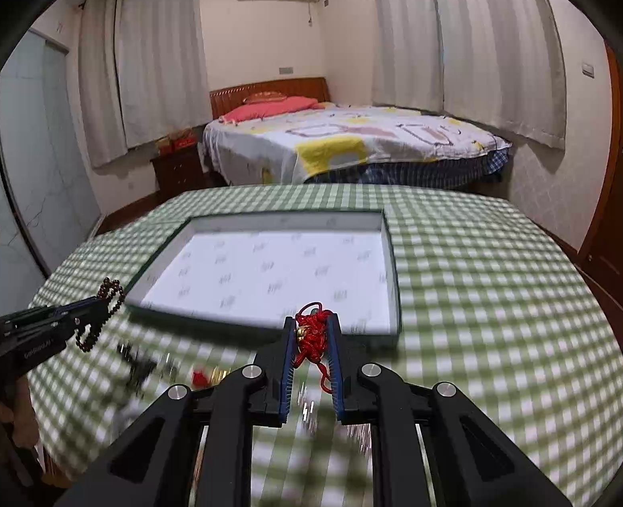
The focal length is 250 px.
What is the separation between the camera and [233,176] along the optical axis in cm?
132.4

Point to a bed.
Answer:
(349,143)

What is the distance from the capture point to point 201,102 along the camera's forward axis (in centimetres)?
190.8

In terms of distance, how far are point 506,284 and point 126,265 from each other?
618 millimetres

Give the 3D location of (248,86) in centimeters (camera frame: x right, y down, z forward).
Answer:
(-66.4, -177.4, 210.4)

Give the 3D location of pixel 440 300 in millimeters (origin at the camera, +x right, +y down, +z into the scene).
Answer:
(145, 52, 247)

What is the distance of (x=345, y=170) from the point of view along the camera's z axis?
0.68m

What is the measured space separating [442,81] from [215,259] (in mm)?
1928

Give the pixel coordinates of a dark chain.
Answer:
[137,365]

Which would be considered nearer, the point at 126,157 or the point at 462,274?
the point at 462,274

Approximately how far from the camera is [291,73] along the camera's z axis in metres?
2.29

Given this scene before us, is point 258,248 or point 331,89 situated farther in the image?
point 331,89

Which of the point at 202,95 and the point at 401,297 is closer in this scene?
the point at 401,297

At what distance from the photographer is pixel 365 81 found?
1974 mm

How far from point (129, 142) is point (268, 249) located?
2.40m

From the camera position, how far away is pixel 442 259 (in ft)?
0.99

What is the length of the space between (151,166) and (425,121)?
8.152 ft

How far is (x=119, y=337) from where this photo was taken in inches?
9.23

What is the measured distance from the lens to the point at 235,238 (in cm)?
38.8
